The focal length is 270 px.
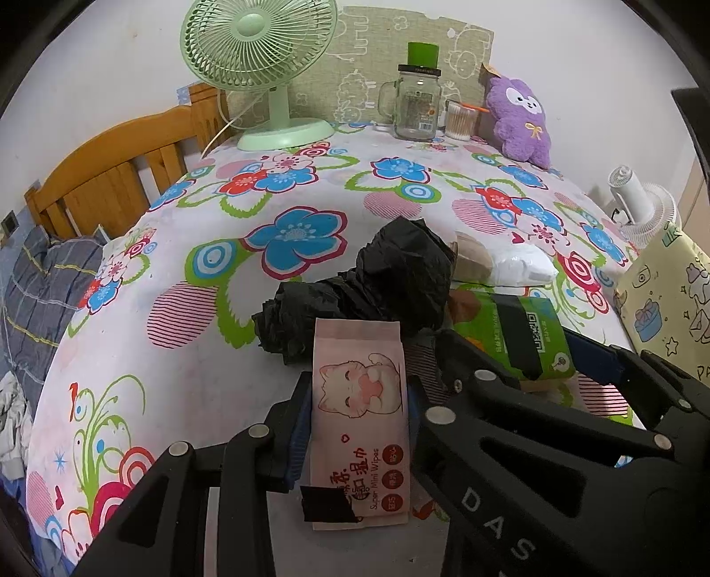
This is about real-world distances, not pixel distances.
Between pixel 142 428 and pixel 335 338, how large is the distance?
121 millimetres

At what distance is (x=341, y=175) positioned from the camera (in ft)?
0.92

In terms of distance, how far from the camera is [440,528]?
85mm

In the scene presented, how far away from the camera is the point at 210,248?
195mm

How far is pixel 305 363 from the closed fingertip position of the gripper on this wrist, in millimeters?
28

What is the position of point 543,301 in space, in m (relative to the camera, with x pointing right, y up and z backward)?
(0.108, 0.005, -0.132)

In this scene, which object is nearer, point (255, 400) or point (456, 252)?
point (255, 400)

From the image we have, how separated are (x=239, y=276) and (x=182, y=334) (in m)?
0.06

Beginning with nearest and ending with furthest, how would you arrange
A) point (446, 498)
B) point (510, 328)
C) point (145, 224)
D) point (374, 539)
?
point (446, 498) → point (374, 539) → point (510, 328) → point (145, 224)

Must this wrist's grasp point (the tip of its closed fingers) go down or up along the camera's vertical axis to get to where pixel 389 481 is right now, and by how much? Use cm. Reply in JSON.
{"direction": "down", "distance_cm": 3.2}

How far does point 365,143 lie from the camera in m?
0.37

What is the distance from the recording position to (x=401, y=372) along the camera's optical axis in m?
0.11

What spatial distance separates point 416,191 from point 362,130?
0.28 meters

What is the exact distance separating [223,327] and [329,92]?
0.54 m

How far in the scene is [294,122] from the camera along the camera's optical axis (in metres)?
0.41

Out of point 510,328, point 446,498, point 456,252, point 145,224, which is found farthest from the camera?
point 145,224

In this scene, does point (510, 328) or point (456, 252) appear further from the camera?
point (456, 252)

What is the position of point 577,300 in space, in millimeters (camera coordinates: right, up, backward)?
(178, 8, -170)

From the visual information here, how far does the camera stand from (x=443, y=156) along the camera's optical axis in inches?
13.68

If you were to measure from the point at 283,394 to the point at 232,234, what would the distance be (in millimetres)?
150

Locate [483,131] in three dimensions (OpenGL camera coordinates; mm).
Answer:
(279, 397, -462)

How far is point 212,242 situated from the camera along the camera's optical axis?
20.1cm

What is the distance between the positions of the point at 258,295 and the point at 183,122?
0.55 m

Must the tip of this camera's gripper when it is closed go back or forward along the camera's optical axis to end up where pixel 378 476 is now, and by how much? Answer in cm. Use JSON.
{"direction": "back", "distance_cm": 3.9}

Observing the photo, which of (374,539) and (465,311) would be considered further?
(465,311)

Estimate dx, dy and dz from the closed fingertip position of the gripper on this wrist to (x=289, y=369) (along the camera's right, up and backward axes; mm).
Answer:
(-34, 5, -3)

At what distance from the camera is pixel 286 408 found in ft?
0.30
